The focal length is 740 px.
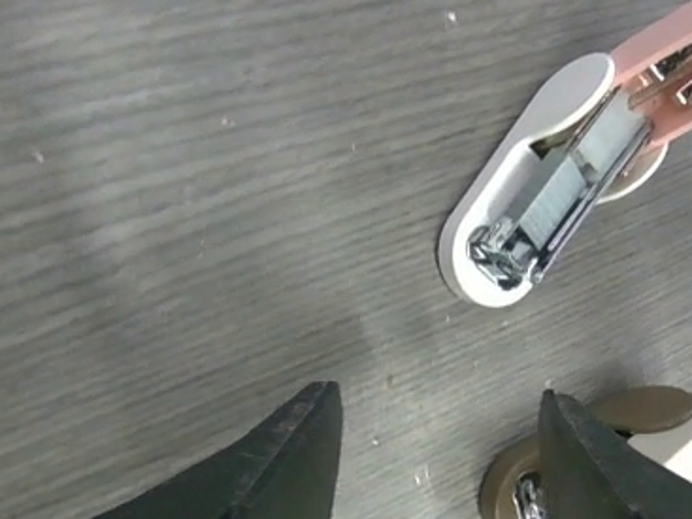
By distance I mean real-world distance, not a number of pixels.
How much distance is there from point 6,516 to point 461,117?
0.431 feet

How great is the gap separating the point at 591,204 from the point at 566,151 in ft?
0.05

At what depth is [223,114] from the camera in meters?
0.16

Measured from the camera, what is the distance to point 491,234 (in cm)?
17.5

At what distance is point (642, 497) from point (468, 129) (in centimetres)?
11.8

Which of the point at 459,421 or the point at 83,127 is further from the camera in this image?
the point at 459,421

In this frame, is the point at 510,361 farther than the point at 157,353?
Yes

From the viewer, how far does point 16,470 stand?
0.15m

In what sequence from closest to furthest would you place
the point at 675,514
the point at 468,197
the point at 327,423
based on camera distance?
the point at 675,514 < the point at 327,423 < the point at 468,197

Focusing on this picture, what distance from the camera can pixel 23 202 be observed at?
0.15m

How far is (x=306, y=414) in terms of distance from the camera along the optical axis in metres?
0.12

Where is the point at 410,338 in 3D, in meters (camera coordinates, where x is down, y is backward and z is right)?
(0.020, -0.182, 0.016)

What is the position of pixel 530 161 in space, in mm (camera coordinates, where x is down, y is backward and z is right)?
(-24, -180, 46)

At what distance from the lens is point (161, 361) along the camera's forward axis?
0.524 feet

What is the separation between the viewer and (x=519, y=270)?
17.8 cm

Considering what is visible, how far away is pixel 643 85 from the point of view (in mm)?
172

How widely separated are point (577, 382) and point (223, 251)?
0.11 metres

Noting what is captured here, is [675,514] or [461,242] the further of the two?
[461,242]

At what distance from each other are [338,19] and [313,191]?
3.8 centimetres

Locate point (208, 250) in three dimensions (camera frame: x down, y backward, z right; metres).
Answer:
(-0.002, -0.162, -0.028)

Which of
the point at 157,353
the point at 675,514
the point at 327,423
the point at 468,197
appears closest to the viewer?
the point at 675,514

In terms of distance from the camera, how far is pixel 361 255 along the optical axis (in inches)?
6.90

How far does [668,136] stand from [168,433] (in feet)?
0.44
